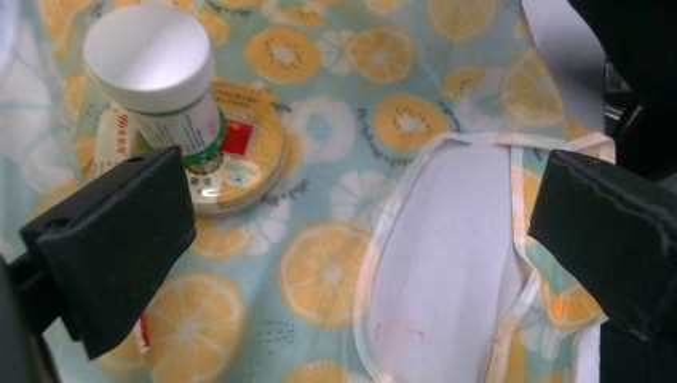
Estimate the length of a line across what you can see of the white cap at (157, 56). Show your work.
Physical span ≈ 3.8 cm
Endpoints: (96, 77), (208, 39)
Span in pixels = √((208 − 96)² + (77 − 39)²) = 118 px
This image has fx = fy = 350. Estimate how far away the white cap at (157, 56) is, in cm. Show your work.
Distance from the camera = focal length × physical span / span in pixels = 350 × 3.8 / 118 = 11.3 cm
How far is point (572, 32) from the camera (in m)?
0.285
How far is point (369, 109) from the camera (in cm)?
21.7
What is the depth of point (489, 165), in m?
0.215
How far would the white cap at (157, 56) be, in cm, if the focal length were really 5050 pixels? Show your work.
Distance from the camera = focal length × physical span / span in pixels = 5050 × 3.8 / 118 = 162.6 cm
